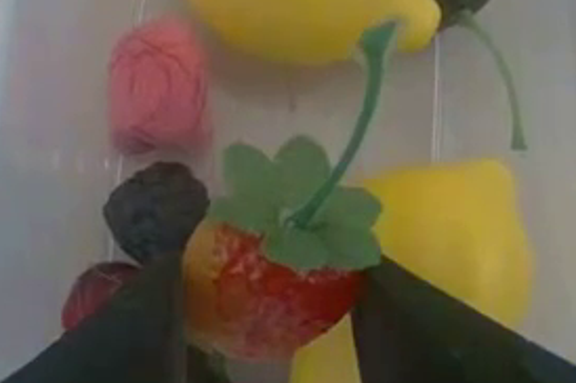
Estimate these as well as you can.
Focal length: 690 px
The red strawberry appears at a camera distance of 0.099 meters.
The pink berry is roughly 0.021 meters across.
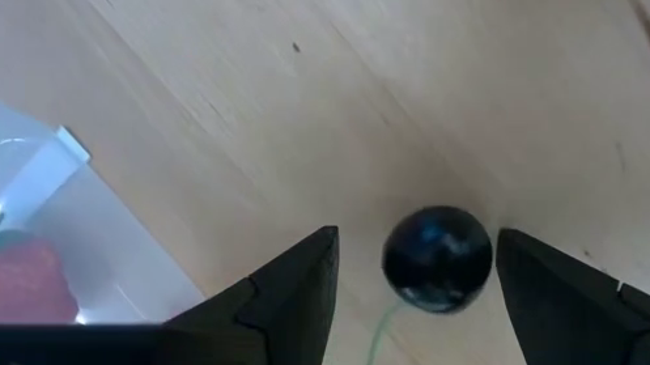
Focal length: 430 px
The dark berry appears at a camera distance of 0.089 meters.
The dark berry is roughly 0.024 meters across.
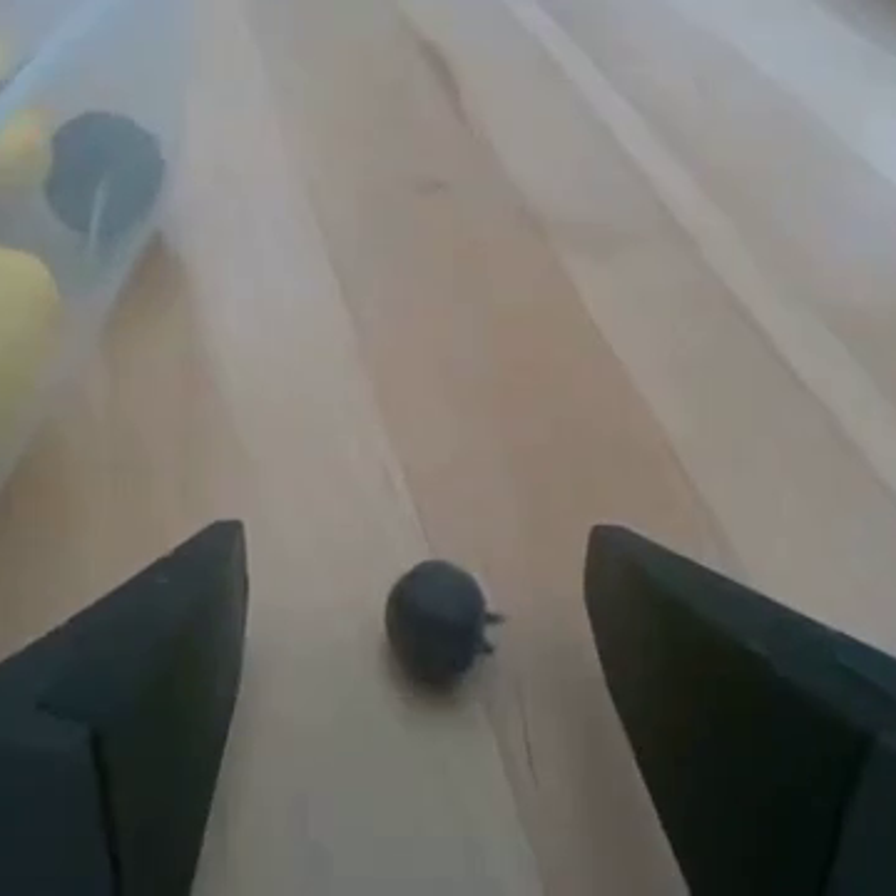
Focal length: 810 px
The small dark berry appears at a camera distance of 0.116 meters.
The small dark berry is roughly 0.016 meters across.
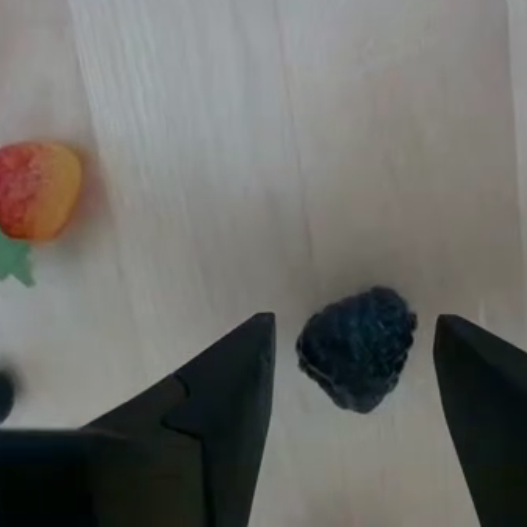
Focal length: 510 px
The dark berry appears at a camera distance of 0.106 meters.
